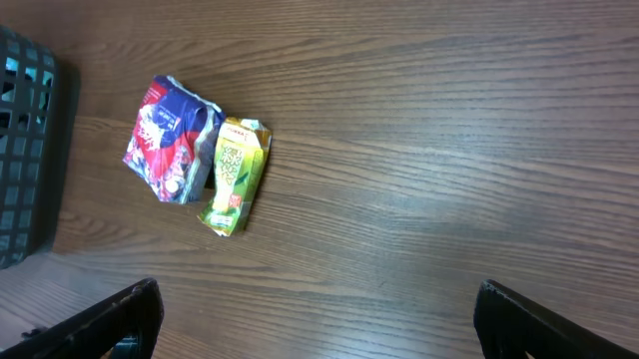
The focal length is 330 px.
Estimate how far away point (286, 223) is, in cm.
39.2
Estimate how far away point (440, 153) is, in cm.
33.4
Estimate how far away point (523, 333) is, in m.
0.073
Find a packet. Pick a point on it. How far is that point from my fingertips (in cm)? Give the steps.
Where the fingertips would meet: at (315, 296), depth ≈ 9.5 cm
Packet: at (243, 146), depth ≈ 37.7 cm
Ahead = object depth − fingertip depth = 37.7 − 9.5 = 28.2 cm
Right of the fingertips ≈ -8.5 cm
Down from the fingertips ≈ -7.2 cm
Total distance = √(ahead² + right² + down²) = √(28.2² + (-8.5)² + (-7.2)²) = 30.3 cm
